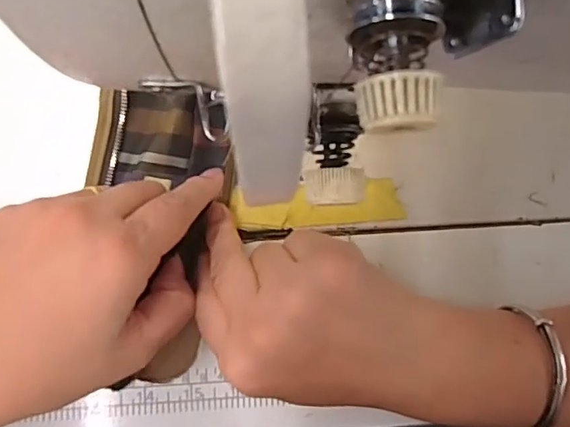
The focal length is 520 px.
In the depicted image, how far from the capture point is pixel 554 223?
304 mm

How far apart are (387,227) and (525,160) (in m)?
0.091

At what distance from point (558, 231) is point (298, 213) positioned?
156 millimetres

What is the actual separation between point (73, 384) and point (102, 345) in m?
0.018

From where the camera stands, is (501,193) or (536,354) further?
(501,193)

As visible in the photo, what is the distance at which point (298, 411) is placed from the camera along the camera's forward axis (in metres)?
0.298

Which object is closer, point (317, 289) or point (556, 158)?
point (317, 289)

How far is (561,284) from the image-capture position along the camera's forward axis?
0.988 ft

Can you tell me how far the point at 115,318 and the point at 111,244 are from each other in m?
0.030

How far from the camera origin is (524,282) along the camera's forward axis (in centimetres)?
30.2

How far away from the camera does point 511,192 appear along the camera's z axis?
30.3cm

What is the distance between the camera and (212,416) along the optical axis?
0.295m

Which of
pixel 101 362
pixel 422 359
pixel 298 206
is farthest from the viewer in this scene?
pixel 298 206

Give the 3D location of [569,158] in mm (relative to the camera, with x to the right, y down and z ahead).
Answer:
(170, -33, 301)

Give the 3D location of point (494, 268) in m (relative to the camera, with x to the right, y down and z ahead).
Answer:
(0.124, 0.032, 0.302)

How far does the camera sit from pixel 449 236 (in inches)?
11.92

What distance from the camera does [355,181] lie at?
0.172 meters

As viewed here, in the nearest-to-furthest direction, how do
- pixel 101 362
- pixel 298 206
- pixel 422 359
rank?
pixel 101 362 < pixel 422 359 < pixel 298 206

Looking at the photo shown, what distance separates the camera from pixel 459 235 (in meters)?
0.303

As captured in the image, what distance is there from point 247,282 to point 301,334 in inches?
1.43

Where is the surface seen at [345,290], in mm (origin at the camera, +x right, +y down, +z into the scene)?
(26, 32, 219)

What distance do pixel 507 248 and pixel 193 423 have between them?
0.206 metres

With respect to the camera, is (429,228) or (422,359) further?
(429,228)
